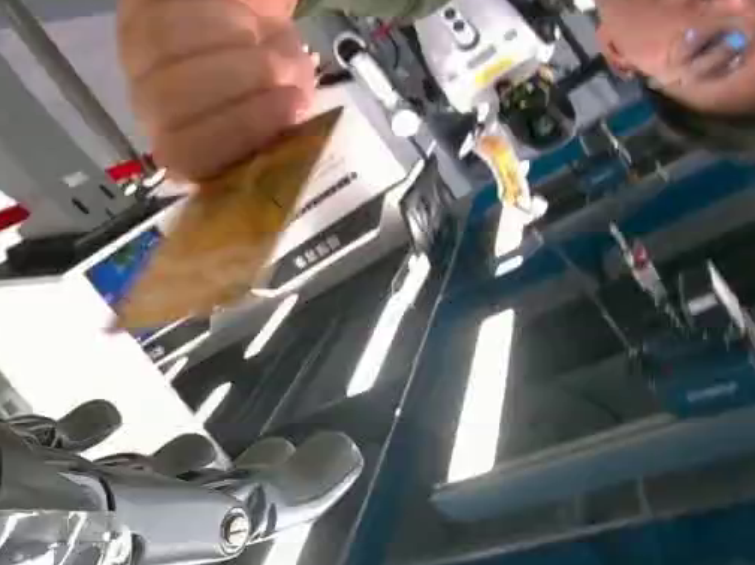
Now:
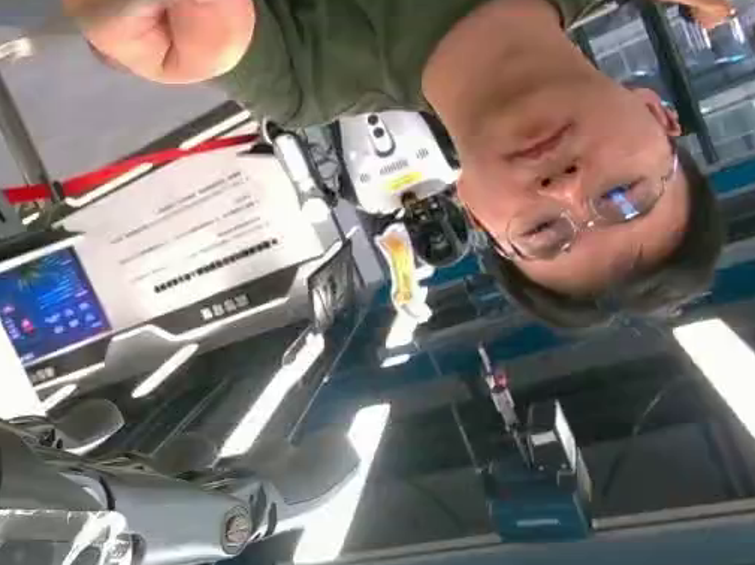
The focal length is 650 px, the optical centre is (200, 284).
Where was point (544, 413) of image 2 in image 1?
[697, 280]
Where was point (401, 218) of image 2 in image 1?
[493, 115]
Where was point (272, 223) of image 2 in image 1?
[347, 158]
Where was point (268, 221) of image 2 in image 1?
[343, 157]
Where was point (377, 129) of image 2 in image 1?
[456, 22]
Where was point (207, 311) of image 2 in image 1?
[300, 259]
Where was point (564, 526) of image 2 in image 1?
[743, 391]
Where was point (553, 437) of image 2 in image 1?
[713, 301]
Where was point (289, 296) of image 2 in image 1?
[380, 227]
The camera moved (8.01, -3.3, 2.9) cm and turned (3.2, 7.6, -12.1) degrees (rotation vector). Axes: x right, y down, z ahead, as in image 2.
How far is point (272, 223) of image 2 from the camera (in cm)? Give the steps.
Same point in image 1: (347, 158)
Lens distortion: small
Without the rotation = (347, 158) rotated by (-3.2, -7.6, 12.1) degrees = (277, 221)
Parallax in x = 277 - 272 = 5 px, too small to triangulate
Depth ~ 750.6 cm
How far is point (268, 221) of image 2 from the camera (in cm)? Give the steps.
Same point in image 1: (343, 157)
Lens distortion: small
Without the rotation = (343, 157) rotated by (-3.2, -7.6, 12.1) degrees = (273, 219)
Parallax in x = 273 - 268 = 5 px, too small to triangulate
Depth ~ 751.9 cm
